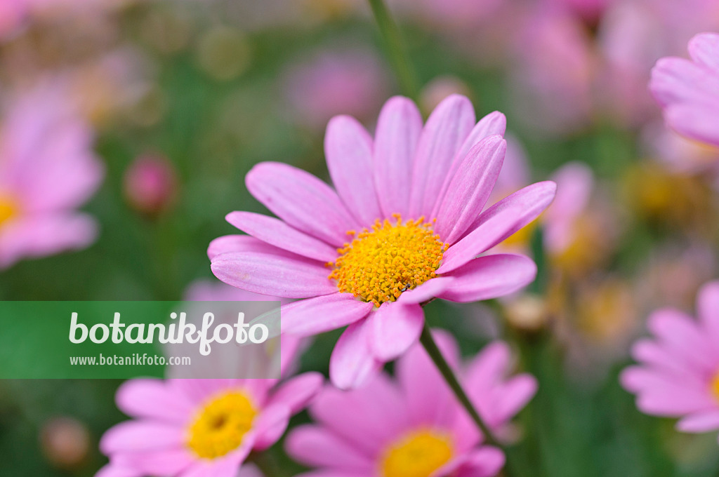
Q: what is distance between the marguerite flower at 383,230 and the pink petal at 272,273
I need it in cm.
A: roughly 1.8 cm
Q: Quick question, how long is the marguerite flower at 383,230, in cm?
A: roughly 4.3 cm
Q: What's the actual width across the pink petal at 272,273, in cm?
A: roughly 0.5 cm
